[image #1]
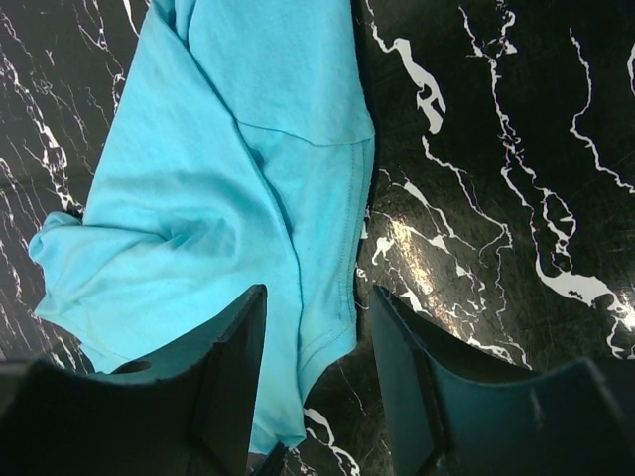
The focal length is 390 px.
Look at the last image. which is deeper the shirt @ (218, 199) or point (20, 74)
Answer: point (20, 74)
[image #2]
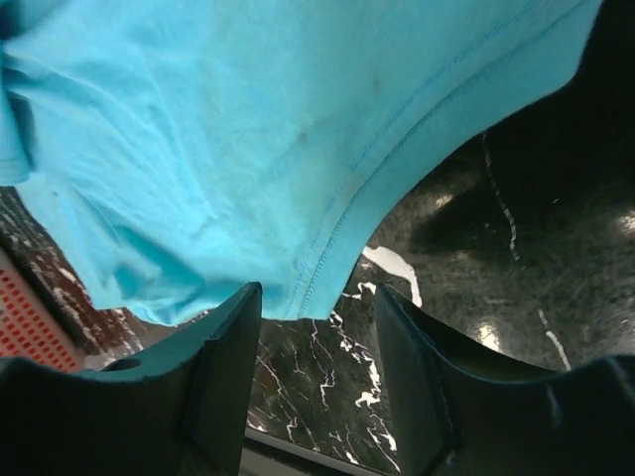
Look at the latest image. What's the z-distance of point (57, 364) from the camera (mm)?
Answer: 523 mm
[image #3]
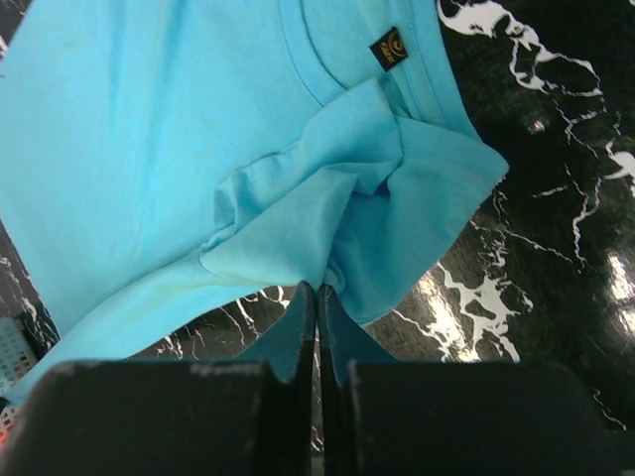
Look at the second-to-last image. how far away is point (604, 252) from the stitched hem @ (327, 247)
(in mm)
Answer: 100 mm
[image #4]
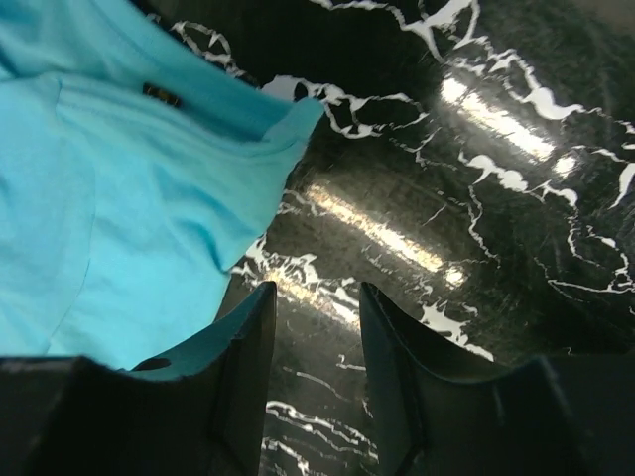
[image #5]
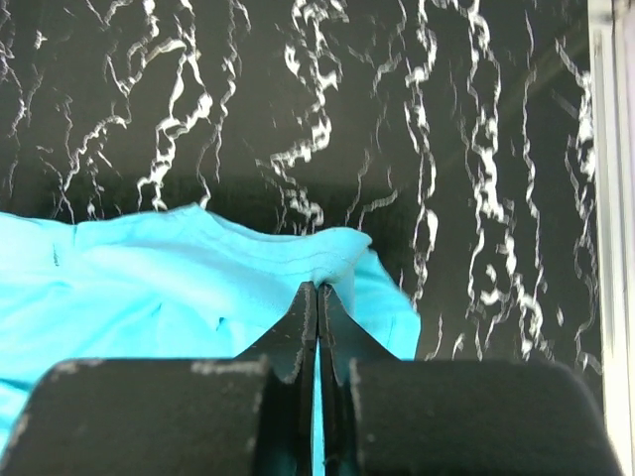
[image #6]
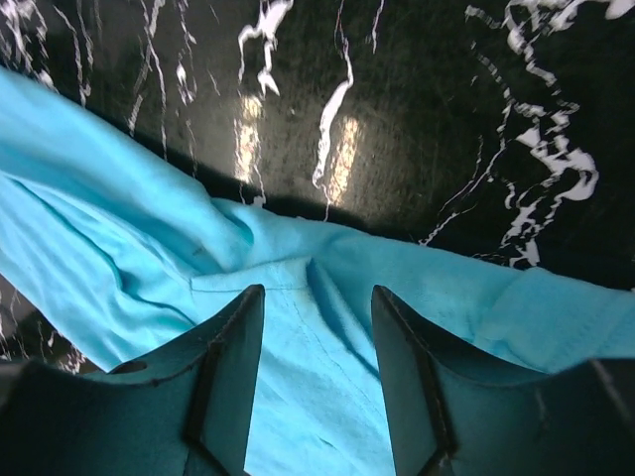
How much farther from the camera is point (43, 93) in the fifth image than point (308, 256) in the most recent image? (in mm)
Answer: 173 mm
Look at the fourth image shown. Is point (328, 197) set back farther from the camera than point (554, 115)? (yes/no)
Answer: yes
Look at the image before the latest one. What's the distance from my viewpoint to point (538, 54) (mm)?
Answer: 360 mm
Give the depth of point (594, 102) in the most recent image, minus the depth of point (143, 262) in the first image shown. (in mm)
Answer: -201 mm
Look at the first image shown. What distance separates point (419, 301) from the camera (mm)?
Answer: 238 mm
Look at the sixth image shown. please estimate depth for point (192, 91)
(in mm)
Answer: 206 mm
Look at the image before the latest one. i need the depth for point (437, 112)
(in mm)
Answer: 349 mm
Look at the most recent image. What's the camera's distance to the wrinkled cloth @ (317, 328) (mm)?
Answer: 167 mm
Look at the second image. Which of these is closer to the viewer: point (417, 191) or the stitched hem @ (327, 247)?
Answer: point (417, 191)
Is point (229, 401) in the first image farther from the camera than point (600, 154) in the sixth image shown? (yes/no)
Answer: no
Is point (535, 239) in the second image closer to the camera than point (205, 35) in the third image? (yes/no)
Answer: yes
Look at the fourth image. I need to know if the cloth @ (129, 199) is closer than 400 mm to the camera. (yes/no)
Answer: yes
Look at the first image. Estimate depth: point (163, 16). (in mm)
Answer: 252 mm
